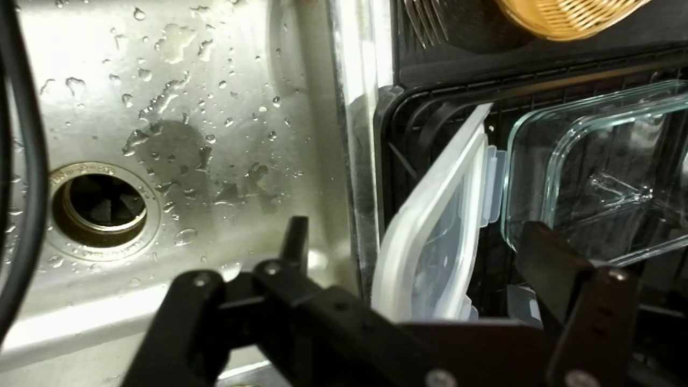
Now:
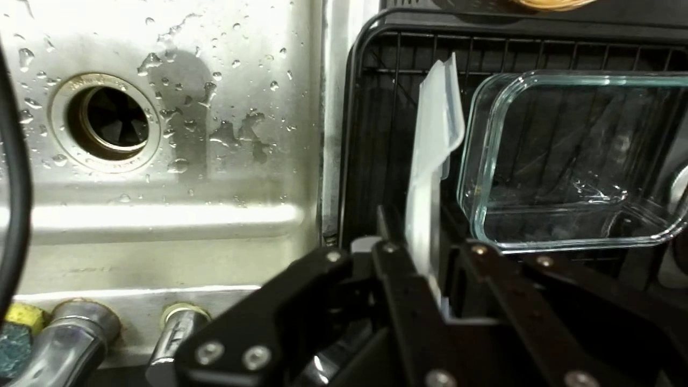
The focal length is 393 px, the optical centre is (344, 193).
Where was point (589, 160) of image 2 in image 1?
[615, 167]
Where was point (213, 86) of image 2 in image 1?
[208, 149]
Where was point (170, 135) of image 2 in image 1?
[170, 209]
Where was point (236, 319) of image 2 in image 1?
on the gripper
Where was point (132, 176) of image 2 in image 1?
[138, 258]
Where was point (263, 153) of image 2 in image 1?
[272, 204]
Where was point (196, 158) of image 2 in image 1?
[203, 225]
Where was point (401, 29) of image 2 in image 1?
[431, 88]
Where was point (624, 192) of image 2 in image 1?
[651, 191]
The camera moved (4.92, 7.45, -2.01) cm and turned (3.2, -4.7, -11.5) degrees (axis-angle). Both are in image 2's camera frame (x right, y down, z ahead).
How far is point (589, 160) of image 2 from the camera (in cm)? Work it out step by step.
Same point in image 1: (615, 167)
Lens distortion: small
Corrected for the turn = (615, 167) rotated by (-3.2, 4.7, 11.5) degrees = (663, 249)
Disparity in y = 249 - 160 = 89 px
Pixels from centre = 249 - 193 = 56 px
Depth = (focal length * move down - pixels from centre * move ahead) / disparity = (393 * 7.45 - 56 * (-2.01)) / 89 = (2927.85 - (-112.56)) / 89 = 3040.41 / 89 = 34.2 cm
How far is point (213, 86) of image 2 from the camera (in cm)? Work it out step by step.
Same point in image 1: (208, 149)
Lens distortion: small
Corrected for the turn = (208, 149) rotated by (-3.2, 4.7, 11.5) degrees = (253, 150)
Disparity in y = 150 - 86 = 64 px
Pixels from centre = 150 - 193 = -43 px
Depth = (focal length * move down - pixels from centre * move ahead) / disparity = (393 * 7.45 - (-43) * (-2.01)) / 64 = (2927.85 - 86.43) / 64 = 2841.42 / 64 = 44.4 cm
